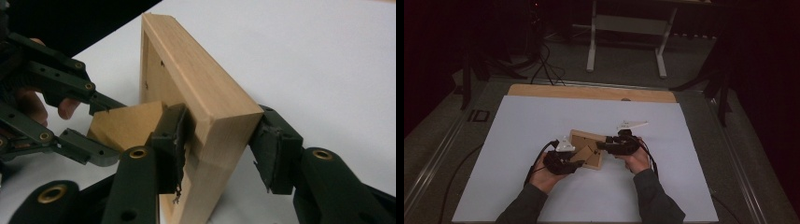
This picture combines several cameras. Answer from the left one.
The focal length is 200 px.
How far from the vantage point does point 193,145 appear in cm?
8.9

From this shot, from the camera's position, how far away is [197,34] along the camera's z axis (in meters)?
0.331

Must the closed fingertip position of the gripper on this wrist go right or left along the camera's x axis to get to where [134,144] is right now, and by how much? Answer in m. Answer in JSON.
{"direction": "left", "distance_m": 0.057}

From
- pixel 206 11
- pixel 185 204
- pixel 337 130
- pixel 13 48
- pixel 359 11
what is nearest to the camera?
pixel 185 204

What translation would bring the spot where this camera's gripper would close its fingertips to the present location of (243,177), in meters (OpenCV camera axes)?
(0.029, 0.049, 0.058)

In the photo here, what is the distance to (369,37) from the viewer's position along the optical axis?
21.7 centimetres

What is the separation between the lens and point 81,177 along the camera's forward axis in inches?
8.80

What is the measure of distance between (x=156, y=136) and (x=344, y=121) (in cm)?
17.3

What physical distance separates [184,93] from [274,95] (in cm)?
14.6

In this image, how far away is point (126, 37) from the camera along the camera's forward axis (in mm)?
405

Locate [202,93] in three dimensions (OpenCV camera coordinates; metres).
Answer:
(0.002, -0.008, 0.085)

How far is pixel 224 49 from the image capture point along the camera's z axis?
0.284 m

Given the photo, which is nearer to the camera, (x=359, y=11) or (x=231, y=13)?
(x=359, y=11)

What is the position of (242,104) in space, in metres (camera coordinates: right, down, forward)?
(0.018, -0.003, 0.084)

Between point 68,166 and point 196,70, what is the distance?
0.225 m

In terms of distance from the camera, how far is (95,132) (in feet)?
0.532

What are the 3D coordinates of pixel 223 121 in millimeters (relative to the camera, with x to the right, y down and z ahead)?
(10, 3, 76)

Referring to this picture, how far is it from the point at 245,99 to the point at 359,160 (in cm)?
12.7

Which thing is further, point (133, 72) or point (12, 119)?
point (133, 72)

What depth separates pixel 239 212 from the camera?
15.5 centimetres

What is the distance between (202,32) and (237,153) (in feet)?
0.917

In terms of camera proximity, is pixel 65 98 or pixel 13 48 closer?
pixel 13 48

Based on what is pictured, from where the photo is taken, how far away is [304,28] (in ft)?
0.852

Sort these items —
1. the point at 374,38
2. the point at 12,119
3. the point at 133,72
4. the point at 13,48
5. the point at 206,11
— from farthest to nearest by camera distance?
the point at 206,11, the point at 133,72, the point at 374,38, the point at 13,48, the point at 12,119

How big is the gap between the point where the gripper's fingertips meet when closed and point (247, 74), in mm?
146

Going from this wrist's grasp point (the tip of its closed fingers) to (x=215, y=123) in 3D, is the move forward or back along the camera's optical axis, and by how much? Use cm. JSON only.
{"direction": "back", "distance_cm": 3.7}

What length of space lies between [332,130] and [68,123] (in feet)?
1.064
